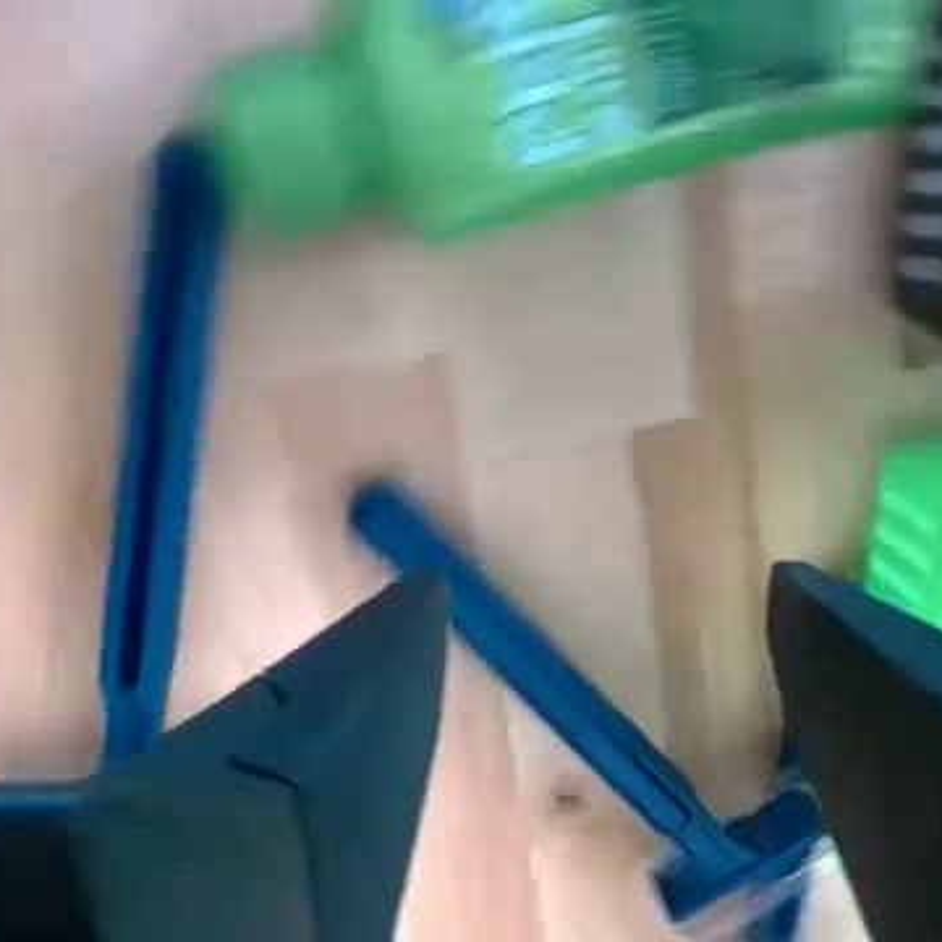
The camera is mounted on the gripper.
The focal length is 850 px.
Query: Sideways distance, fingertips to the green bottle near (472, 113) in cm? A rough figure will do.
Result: 2 centimeters left.
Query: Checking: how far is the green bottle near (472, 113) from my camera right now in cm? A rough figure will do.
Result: 11 centimeters.
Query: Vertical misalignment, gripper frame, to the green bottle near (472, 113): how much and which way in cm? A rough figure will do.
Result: 6 centimeters up.
